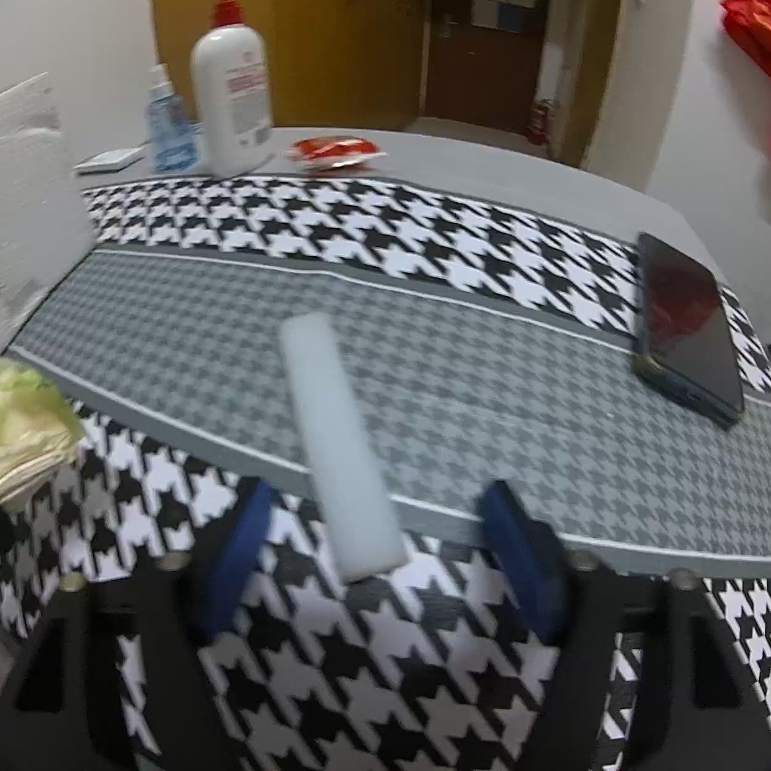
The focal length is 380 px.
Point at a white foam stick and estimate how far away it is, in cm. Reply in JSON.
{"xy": [360, 517], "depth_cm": 11.1}
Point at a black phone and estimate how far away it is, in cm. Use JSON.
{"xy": [685, 351], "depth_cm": 15.5}
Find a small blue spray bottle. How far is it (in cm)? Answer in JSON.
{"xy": [170, 132], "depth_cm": 29.3}
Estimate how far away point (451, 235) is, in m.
0.224
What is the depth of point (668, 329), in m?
0.165
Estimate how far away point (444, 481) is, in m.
0.129
